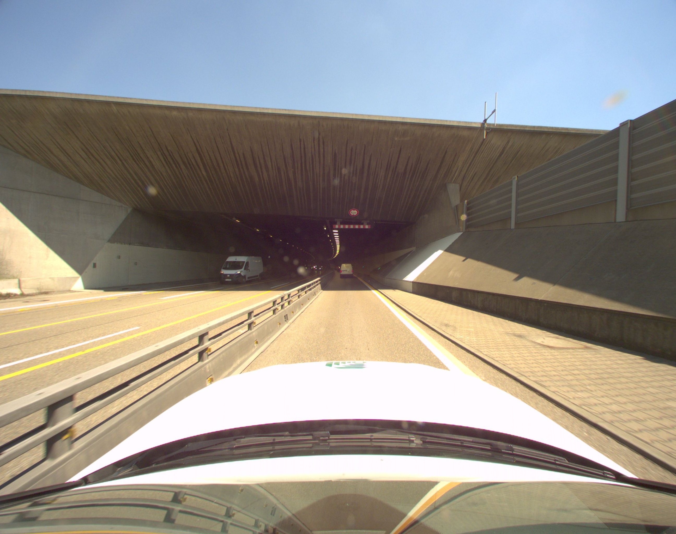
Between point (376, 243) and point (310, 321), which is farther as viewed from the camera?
point (376, 243)

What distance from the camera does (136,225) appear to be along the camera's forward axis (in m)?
19.2

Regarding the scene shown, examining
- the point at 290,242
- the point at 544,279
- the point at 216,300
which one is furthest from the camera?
the point at 290,242

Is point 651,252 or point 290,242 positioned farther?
point 290,242

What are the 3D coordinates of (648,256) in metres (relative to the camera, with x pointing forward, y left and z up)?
(5.36, -6.48, 0.19)

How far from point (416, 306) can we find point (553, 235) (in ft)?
16.4

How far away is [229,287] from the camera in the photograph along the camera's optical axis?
61.4 feet

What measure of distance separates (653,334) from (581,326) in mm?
1171

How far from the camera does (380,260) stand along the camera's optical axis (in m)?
33.6

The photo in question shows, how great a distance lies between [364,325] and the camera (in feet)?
22.2

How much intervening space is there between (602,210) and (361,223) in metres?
14.6

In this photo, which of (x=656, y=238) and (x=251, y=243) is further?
(x=251, y=243)

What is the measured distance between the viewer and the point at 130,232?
18.7 m

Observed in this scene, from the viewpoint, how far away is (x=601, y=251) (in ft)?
21.0

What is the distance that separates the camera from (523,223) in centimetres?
1012

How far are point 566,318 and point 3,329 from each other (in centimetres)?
1383

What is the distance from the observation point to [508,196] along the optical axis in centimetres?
1127

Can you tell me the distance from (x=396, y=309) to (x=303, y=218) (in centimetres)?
1326

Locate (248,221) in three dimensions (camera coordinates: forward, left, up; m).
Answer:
(22.31, 8.33, 3.82)

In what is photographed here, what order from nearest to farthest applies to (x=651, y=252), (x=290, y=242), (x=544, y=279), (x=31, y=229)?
(x=651, y=252) → (x=544, y=279) → (x=31, y=229) → (x=290, y=242)

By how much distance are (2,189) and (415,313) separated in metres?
23.1

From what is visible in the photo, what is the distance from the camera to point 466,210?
579 inches

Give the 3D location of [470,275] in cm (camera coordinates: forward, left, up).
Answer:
(1016, -511, -41)
